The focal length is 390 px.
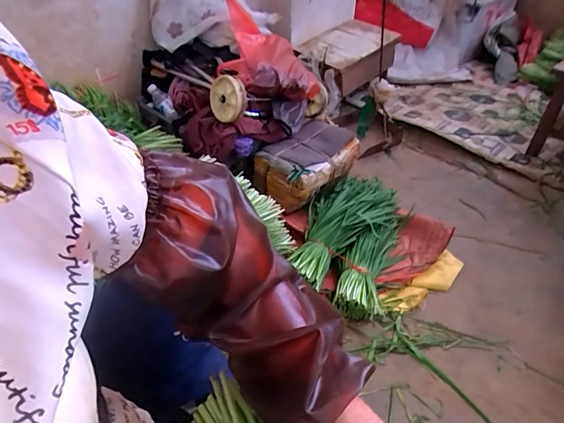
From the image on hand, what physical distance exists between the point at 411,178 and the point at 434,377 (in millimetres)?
937

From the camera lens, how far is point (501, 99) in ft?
7.076

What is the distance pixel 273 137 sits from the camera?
53.05 inches

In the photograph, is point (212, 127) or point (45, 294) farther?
point (212, 127)

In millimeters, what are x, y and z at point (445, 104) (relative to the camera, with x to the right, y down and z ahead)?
(940, -615, 2225)

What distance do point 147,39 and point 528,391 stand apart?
61.10 inches

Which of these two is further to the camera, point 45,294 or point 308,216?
point 308,216

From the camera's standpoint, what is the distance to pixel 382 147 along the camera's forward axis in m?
1.733

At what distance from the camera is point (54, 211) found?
174 mm

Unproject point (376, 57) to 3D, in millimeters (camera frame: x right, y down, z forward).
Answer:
(448, -733, 1846)

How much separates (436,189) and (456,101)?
0.956 metres

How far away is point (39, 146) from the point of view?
173 mm

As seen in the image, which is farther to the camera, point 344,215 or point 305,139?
point 305,139

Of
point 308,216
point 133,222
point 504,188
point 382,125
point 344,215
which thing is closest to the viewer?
point 133,222

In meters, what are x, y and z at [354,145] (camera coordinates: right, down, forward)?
(0.261, -0.237, 1.405)

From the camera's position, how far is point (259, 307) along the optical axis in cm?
31.1

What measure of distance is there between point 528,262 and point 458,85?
4.659ft

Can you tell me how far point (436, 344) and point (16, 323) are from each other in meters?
1.017

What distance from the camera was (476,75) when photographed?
2425mm

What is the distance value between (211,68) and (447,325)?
3.404ft

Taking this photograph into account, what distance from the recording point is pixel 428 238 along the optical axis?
1.230 meters

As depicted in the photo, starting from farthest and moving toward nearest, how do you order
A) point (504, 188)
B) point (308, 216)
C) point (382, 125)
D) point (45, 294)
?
1. point (382, 125)
2. point (504, 188)
3. point (308, 216)
4. point (45, 294)

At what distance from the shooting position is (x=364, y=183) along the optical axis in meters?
1.403
